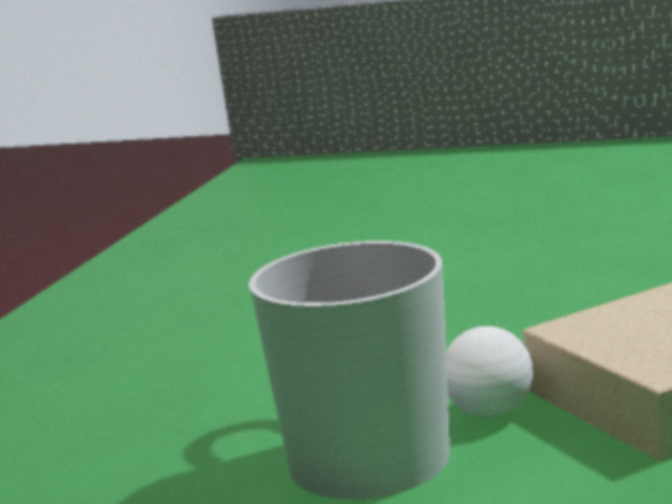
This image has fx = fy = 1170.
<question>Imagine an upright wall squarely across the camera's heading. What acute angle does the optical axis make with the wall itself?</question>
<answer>73 deg.</answer>
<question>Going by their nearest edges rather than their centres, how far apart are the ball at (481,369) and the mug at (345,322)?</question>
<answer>0.4 in.</answer>
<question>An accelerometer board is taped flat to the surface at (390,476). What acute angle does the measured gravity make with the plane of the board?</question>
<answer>3 deg.</answer>
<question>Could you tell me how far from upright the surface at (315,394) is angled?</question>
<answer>3 deg.</answer>
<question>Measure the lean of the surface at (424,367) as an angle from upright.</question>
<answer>3 deg.</answer>
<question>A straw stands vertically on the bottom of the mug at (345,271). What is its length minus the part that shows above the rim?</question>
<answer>3.3 in.</answer>
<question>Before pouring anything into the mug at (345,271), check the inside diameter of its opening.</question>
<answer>3.1 in.</answer>
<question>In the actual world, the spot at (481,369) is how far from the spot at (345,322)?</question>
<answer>3.7 in.</answer>
